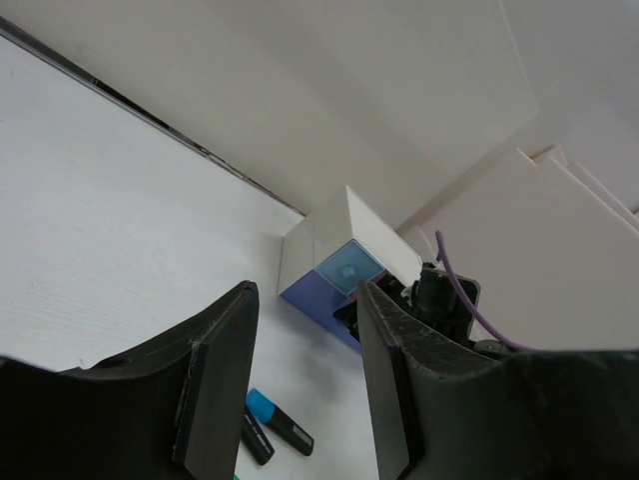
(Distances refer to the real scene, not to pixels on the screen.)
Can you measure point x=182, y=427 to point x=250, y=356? 0.061 metres
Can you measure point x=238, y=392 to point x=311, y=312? 0.538 metres
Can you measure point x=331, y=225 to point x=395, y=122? 0.330 metres
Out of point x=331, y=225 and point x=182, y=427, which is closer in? point x=182, y=427
